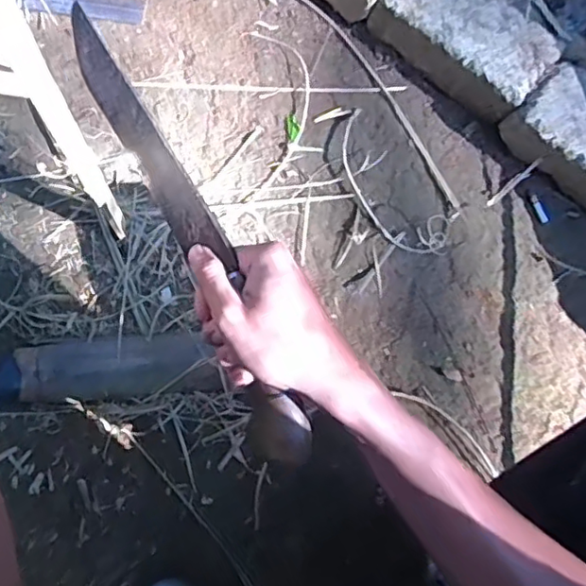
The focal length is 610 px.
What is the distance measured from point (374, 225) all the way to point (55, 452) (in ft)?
1.486

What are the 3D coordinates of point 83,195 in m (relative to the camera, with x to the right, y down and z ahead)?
(-0.249, -0.117, 0.687)

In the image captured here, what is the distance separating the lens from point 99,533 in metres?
0.636

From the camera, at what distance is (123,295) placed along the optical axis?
67.7cm

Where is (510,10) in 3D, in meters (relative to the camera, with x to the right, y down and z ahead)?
(0.256, -0.347, 0.792)

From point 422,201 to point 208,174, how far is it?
0.875ft

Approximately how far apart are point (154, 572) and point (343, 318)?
0.344 meters

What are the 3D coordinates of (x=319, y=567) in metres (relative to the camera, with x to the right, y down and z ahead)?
(0.021, 0.293, 0.701)

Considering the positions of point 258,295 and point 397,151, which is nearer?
point 258,295

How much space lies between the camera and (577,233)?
824 millimetres

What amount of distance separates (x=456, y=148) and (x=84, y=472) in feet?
1.967

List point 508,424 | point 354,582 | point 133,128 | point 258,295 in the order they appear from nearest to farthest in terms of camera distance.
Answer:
point 258,295, point 133,128, point 354,582, point 508,424

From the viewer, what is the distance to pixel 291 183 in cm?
75.7

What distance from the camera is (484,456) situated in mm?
742

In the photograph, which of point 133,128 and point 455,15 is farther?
point 455,15

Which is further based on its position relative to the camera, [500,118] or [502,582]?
[500,118]

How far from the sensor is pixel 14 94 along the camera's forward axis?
69.7 centimetres

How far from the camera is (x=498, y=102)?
0.785m

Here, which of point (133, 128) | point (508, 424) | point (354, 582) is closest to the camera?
point (133, 128)

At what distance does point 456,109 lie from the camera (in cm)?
82.4

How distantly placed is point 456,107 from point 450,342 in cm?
30.0

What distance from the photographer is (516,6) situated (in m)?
0.796

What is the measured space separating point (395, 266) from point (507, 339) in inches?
5.99
